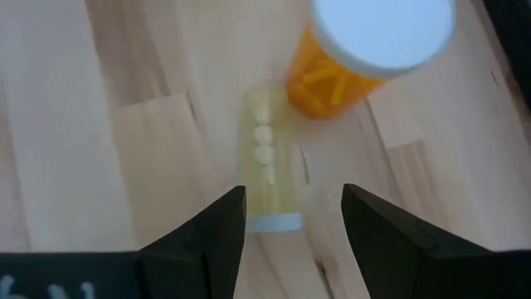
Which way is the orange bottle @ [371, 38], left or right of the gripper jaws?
right

